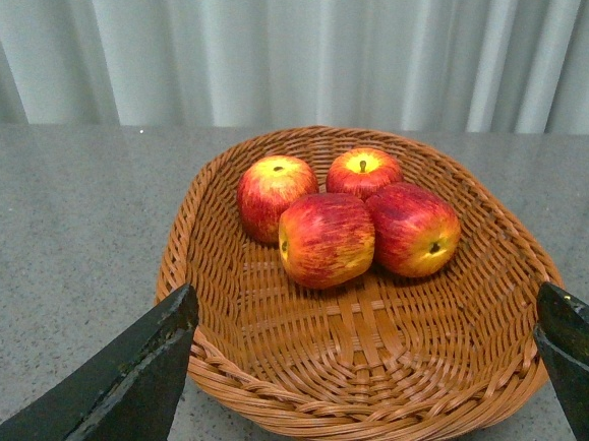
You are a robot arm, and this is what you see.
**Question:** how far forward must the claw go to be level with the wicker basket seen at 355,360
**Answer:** Close to 0.090 meters.

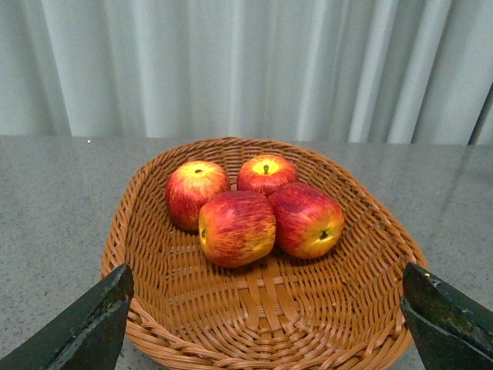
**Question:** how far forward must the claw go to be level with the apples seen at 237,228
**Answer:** Close to 0.139 meters.

